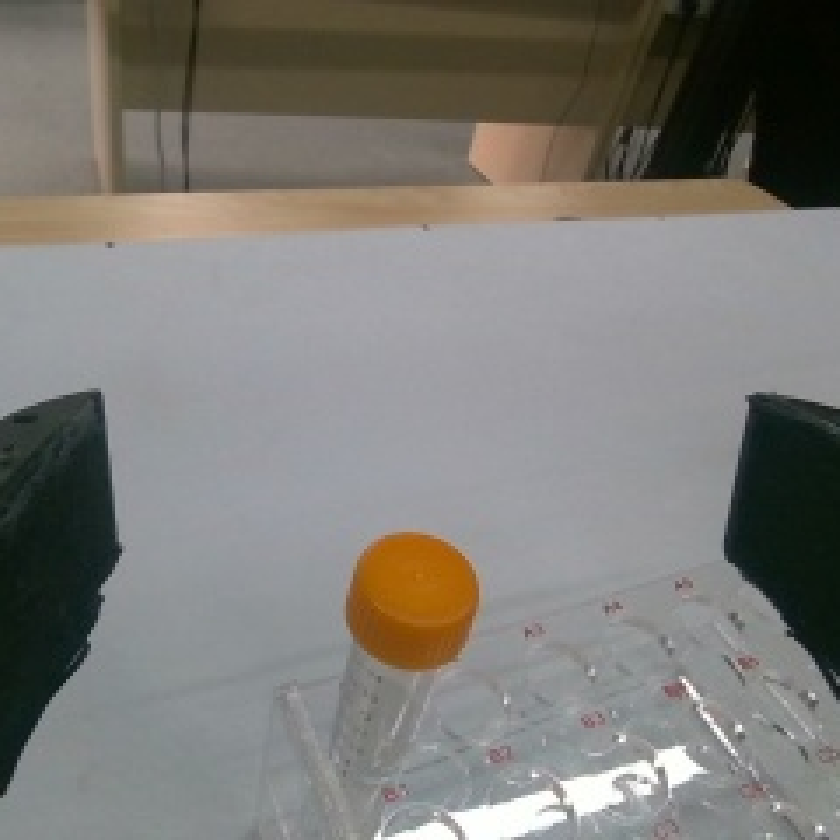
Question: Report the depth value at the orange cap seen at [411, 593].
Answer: 12 centimetres

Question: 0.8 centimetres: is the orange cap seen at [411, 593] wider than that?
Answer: yes

